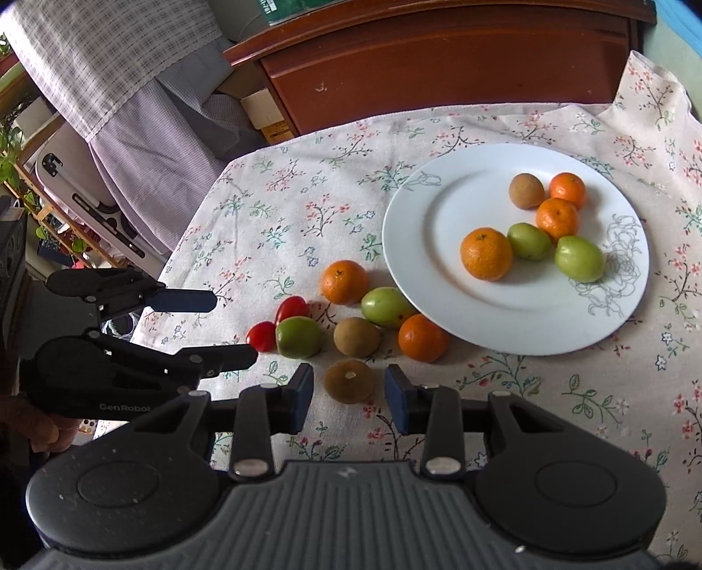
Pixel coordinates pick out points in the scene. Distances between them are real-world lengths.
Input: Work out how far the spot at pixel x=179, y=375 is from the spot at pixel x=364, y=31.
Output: 35.3 cm
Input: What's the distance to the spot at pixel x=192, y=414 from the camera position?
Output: 7.5 cm
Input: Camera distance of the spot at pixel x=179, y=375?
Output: 15.6 cm
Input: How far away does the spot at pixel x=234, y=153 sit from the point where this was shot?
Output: 57.4 cm
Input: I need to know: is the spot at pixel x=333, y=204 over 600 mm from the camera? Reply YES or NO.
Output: NO
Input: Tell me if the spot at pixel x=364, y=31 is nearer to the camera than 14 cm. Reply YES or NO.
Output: NO
